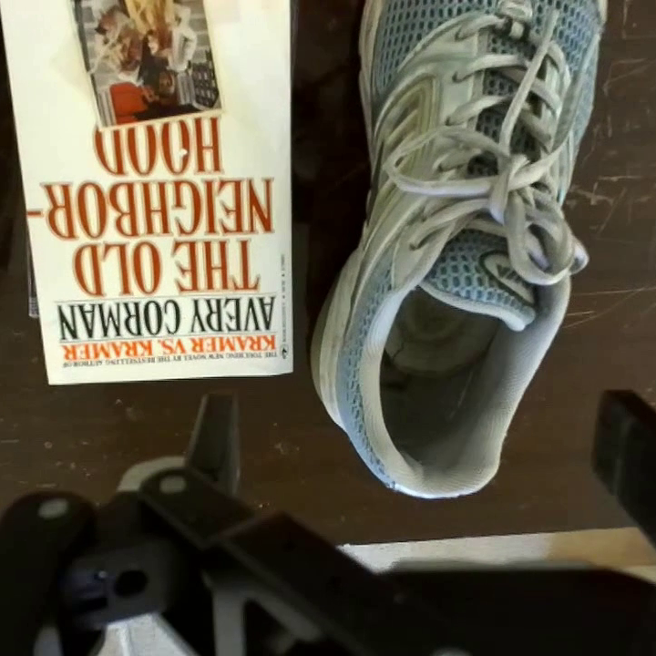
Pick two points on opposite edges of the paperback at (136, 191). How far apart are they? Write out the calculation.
Actual size ≈ 10.4 cm
Edges: (24, 192), (289, 191)
Apparent size = √((289 − 24)² + (192 − 191)²) = 265 px
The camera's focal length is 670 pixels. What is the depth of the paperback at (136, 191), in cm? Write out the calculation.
Depth = focal length × actual size / apparent size = 670 × 10.4 / 265 = 26.3 cm
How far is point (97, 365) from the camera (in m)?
0.285
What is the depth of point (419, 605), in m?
0.077
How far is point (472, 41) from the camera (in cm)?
23.7
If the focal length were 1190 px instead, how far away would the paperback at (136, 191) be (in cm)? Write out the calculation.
Depth = focal length × actual size / apparent size = 1190 × 10.4 / 265 = 46.7 cm
